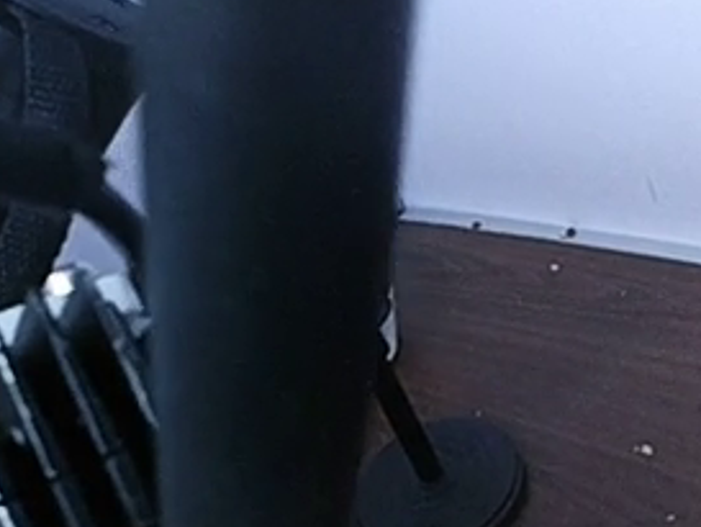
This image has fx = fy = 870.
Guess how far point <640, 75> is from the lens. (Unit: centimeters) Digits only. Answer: 59.8
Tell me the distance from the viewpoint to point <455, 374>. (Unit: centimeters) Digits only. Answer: 63.3
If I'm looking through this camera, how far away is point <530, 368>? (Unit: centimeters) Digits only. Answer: 60.8
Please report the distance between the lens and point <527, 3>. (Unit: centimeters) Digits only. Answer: 62.7
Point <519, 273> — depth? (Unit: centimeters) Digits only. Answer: 70.1
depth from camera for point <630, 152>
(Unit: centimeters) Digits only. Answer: 65.1
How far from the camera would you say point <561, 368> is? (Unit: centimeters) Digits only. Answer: 59.4
